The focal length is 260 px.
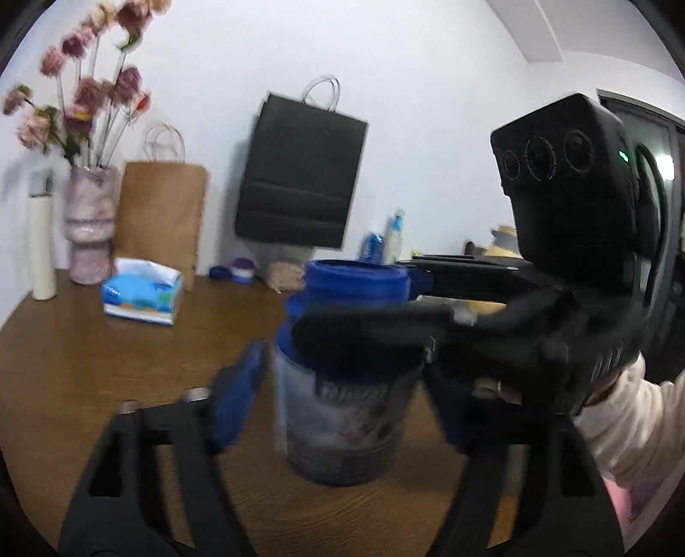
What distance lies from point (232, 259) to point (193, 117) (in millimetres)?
372

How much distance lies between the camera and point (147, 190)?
42.1cm

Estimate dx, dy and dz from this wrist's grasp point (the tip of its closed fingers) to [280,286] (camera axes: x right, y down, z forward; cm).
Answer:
(-14.5, -0.1, 50.3)

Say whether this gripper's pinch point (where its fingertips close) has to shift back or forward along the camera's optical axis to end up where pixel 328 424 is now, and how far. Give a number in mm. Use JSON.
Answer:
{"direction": "back", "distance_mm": 49}

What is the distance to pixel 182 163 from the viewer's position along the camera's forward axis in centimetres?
44.0

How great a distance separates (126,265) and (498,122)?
1.557 meters

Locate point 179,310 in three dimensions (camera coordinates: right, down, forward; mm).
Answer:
(-292, 67, 412)

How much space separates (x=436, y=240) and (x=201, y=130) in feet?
3.026

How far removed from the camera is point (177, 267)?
1.544ft

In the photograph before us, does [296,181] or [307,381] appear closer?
[307,381]

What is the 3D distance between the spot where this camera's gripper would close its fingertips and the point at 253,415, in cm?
20.1

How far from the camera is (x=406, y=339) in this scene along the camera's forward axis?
68mm

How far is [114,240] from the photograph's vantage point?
41.1 centimetres

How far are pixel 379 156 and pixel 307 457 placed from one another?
2.691 ft

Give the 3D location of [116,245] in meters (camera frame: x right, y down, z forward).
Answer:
(-0.481, -0.060, 0.414)

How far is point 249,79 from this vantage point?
48.4 centimetres

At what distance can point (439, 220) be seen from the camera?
1.009 m

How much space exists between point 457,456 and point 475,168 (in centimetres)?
116.9

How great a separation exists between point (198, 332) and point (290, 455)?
0.351m

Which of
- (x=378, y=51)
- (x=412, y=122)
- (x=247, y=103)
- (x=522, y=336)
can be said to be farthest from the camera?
(x=412, y=122)

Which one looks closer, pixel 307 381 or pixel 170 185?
pixel 307 381

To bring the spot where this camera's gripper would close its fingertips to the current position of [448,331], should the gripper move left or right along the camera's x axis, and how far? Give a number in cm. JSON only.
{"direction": "right", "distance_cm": 2.8}

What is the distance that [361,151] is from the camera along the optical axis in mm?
577

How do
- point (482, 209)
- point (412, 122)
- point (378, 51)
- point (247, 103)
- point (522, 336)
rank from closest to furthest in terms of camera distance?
point (522, 336) → point (247, 103) → point (378, 51) → point (412, 122) → point (482, 209)

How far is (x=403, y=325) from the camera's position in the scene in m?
0.067

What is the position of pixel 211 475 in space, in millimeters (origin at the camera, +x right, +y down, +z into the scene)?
(-31, 49, 44)

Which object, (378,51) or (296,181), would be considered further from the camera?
(378,51)
